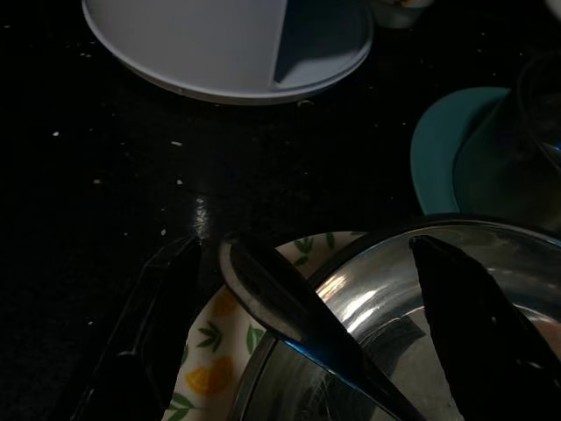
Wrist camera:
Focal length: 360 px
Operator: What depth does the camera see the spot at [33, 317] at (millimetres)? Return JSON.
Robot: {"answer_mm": 160}
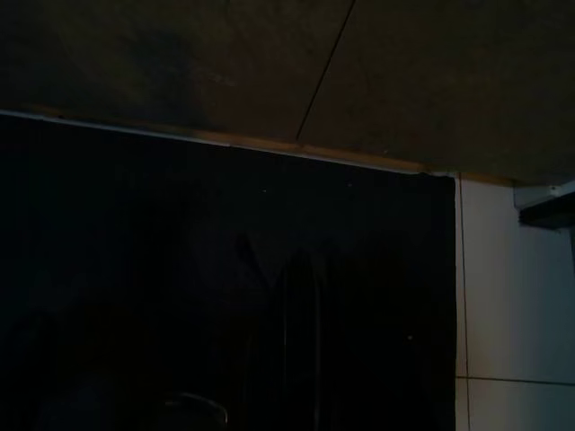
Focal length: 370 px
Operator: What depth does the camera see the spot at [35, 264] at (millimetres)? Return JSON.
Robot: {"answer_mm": 653}
